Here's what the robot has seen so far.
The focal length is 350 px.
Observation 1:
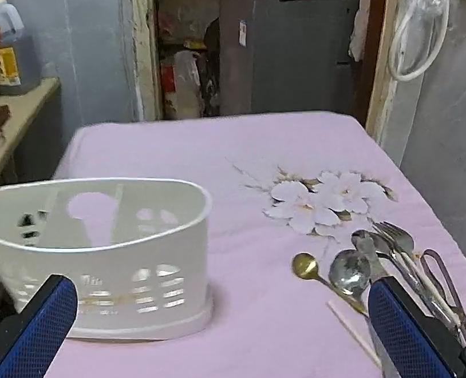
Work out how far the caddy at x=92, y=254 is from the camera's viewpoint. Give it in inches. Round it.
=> 8 inches.
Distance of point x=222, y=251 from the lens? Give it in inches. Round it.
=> 15 inches.
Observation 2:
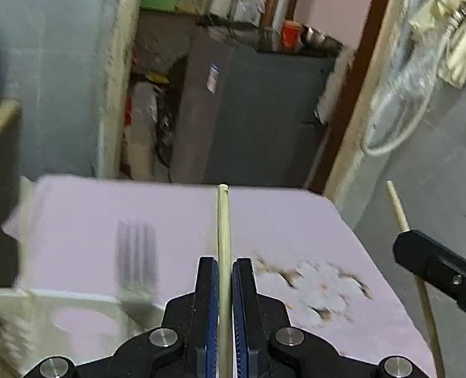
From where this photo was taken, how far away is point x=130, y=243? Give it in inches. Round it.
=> 17 inches.
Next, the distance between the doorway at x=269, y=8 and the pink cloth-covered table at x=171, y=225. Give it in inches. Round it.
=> 70 inches.
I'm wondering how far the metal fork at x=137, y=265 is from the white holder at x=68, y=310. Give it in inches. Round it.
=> 8 inches.
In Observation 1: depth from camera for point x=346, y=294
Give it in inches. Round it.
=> 13 inches.
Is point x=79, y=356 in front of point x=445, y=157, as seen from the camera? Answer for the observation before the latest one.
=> Yes.
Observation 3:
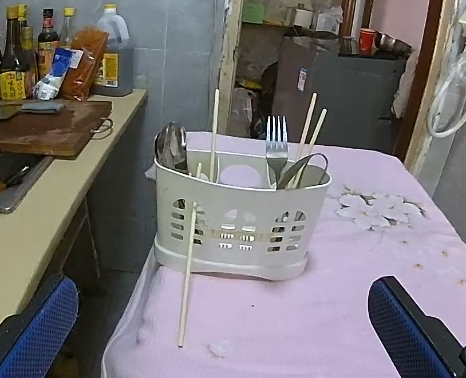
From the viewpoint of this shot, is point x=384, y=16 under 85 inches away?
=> Yes.
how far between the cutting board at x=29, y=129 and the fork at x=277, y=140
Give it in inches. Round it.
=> 19 inches.
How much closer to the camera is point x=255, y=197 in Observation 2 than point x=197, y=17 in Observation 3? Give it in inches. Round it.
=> 13 inches.
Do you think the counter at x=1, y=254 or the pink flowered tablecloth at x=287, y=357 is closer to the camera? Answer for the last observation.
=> The pink flowered tablecloth.
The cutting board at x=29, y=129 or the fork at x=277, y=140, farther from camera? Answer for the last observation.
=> The cutting board.
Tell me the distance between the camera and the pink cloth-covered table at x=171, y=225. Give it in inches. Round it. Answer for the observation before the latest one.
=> 19 inches.
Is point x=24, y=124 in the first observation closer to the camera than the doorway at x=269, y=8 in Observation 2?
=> Yes.
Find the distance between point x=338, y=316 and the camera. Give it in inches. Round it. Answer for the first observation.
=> 12 inches.
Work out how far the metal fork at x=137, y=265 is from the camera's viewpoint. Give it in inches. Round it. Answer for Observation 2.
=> 16 inches.
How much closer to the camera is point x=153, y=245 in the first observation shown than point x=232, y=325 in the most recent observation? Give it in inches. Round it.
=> 5 inches.
